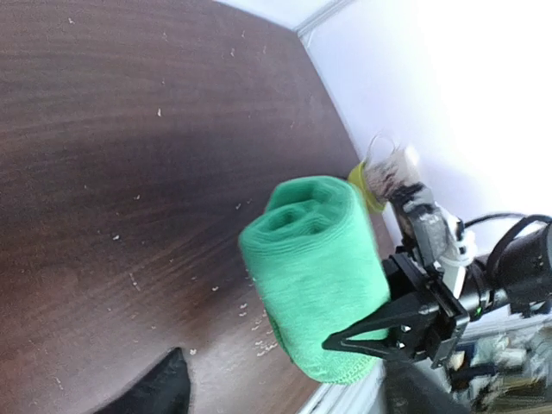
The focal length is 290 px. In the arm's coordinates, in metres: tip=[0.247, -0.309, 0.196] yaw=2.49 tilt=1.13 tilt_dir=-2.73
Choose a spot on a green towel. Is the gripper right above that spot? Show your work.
Green towel: pixel (309, 252)
Spot straight below the gripper: (128, 346)
Offset right in the image ≈ 0.042 m
Offset up in the image ≈ 0.061 m
Image right, in the arm's axes = (cos(yaw), sin(yaw)) = (cos(2.49), sin(2.49)) = (-0.795, 0.606)
Image up, in the arm's axes = (-sin(yaw), cos(yaw)) = (-0.606, -0.795)
Move = offset right × image right + offset up × image up = 0.042 × (-0.795, 0.606) + 0.061 × (-0.606, -0.795) = (-0.070, -0.023) m
Goal = tip + move = (0.247, -0.309) + (-0.070, -0.023) = (0.177, -0.332) m
Length of the move = √((-0.070)² + (-0.023)²) = 0.074 m
Lined up (within 0.02 m)? 0.074 ≥ 0.02, so no
